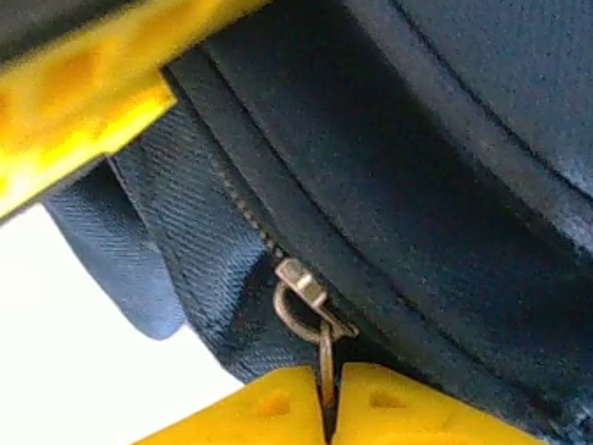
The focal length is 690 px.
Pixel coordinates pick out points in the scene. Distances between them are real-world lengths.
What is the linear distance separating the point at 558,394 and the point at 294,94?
0.056m

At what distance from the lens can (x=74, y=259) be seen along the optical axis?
21.5 centimetres

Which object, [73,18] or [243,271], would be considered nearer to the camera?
[73,18]

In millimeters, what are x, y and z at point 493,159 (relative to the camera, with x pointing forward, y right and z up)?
(82, 24, 8)

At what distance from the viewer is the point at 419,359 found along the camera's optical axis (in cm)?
9.7

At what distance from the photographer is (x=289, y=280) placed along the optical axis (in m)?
0.102

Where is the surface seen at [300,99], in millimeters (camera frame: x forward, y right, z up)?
(96, 1, 17)

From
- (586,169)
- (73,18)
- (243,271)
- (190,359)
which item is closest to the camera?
(73,18)

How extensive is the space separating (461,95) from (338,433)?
1.61 inches

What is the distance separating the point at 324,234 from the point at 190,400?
0.403 feet

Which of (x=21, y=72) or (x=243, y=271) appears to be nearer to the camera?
(x=21, y=72)

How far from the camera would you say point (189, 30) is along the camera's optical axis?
79 mm

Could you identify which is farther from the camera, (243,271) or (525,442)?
(243,271)

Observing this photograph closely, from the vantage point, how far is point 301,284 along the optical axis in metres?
0.102

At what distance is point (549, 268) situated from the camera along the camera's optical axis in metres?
0.095

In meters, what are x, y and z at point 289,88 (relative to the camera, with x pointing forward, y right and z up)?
(0.096, -0.001, 0.019)

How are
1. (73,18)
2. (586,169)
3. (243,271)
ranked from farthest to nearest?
1. (243,271)
2. (586,169)
3. (73,18)

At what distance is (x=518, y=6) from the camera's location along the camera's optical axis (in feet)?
0.260

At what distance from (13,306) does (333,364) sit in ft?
0.494

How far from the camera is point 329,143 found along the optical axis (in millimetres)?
97

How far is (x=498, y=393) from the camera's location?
98 millimetres
